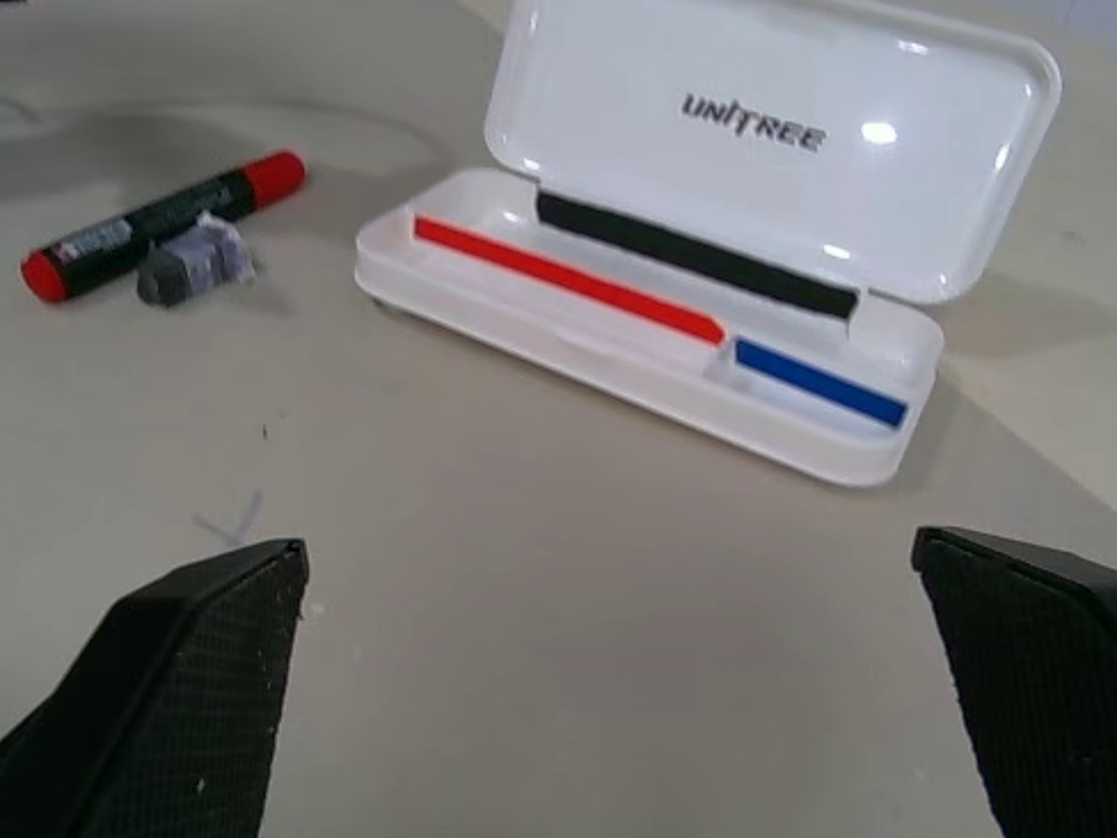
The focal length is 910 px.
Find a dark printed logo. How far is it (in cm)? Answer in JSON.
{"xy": [731, 115], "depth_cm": 31.4}
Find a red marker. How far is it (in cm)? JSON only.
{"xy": [101, 253], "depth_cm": 30.0}
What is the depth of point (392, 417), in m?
0.267
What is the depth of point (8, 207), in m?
0.340
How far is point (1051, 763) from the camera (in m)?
0.076
